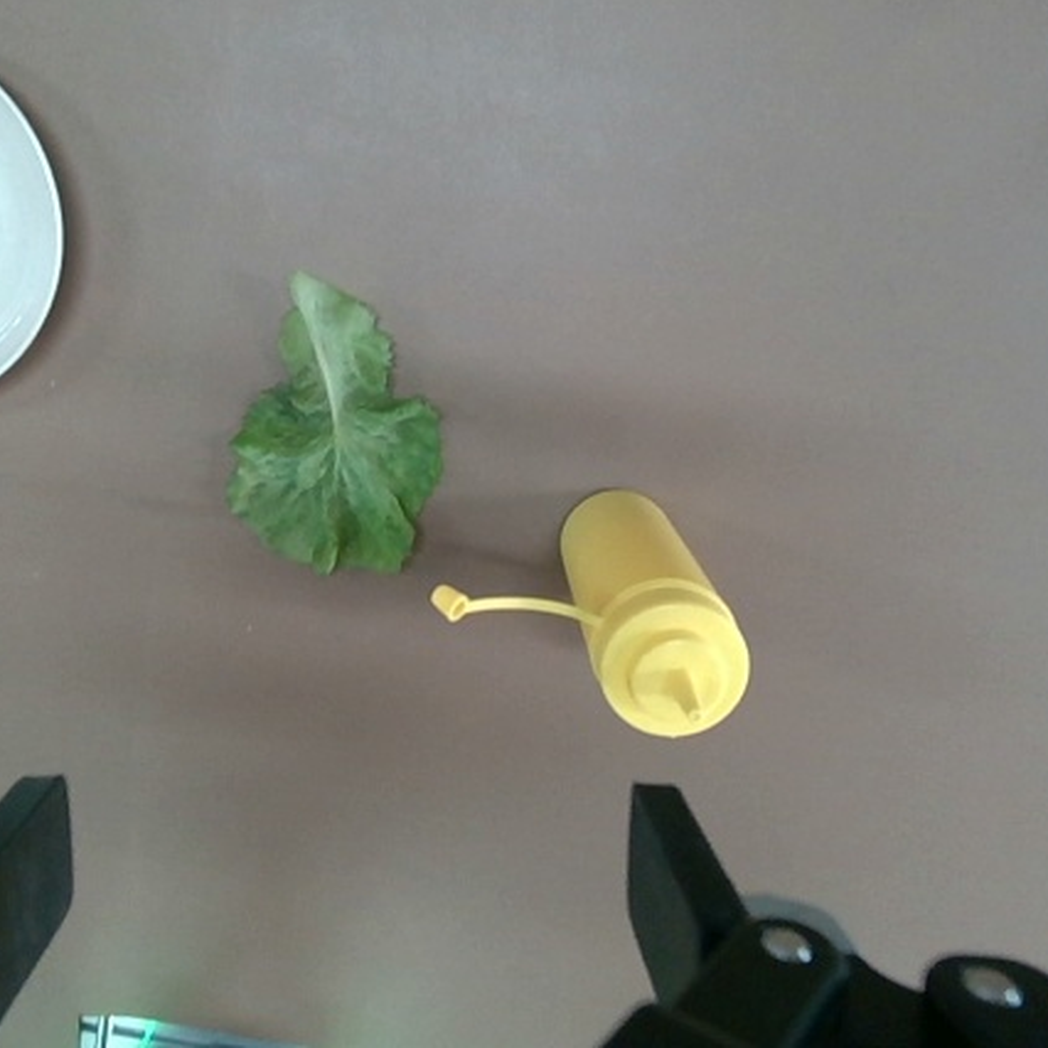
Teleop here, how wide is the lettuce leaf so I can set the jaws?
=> Approximately 113 mm.
